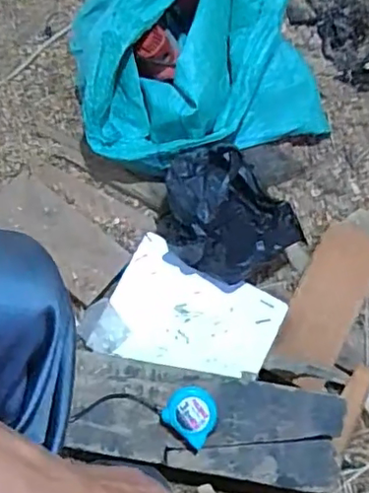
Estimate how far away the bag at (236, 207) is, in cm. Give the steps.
Edges: (171, 161), (272, 269)
True size ≈ 20.2 cm
Size in pixels = √((272 − 171)² + (269 − 161)²) = 148 px
Focal length ≈ 580 px
Depth = focal length × true size / size in pixels = 580 × 20.2 / 148 = 79.2 cm
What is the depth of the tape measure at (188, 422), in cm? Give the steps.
Edges: (171, 394), (213, 430)
True size ≈ 6.5 cm
Size in pixels = √((213 − 171)² + (430 − 394)²) = 55 px
Depth = focal length × true size / size in pixels = 580 × 6.5 / 55 = 68.5 cm
